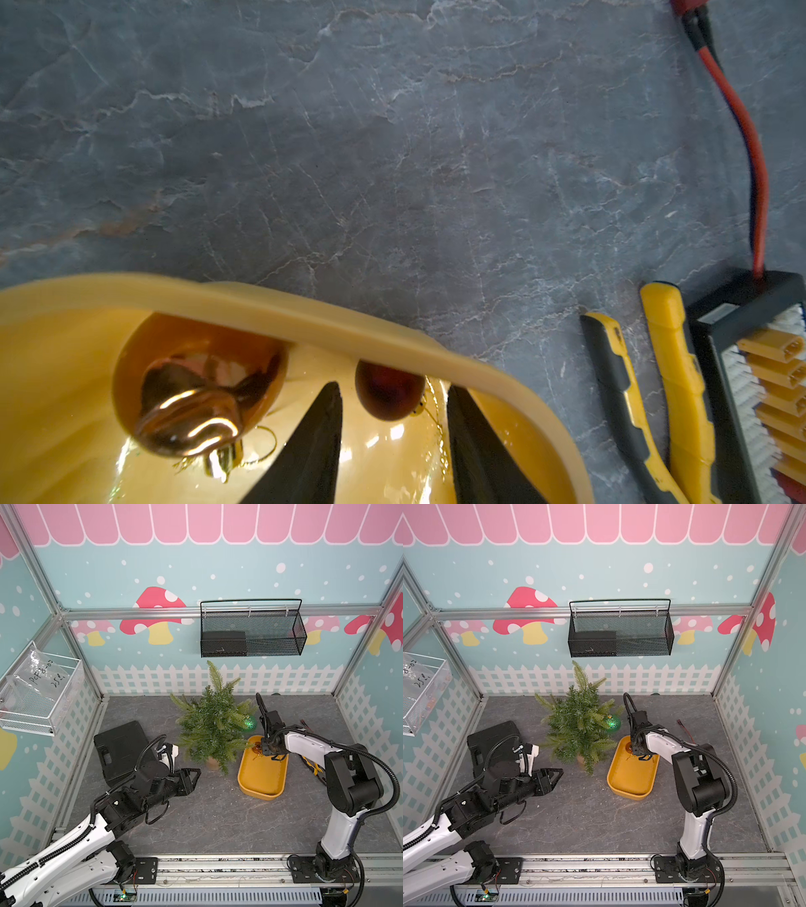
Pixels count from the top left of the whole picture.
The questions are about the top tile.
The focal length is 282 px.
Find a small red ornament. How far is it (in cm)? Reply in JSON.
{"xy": [389, 391], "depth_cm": 10.2}
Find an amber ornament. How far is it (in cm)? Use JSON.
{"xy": [196, 383], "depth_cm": 7.6}
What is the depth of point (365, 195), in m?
0.12
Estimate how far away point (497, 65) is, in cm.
13.3
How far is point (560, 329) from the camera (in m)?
0.14
